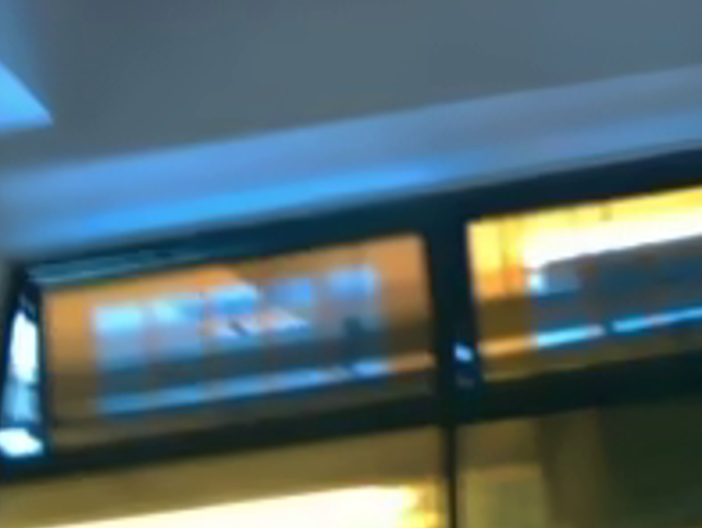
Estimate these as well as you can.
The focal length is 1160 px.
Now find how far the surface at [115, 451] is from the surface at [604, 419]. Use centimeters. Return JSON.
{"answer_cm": 144.6}
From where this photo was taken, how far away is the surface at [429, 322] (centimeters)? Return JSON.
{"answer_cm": 342.4}
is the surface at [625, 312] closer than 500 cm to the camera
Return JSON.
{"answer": true}
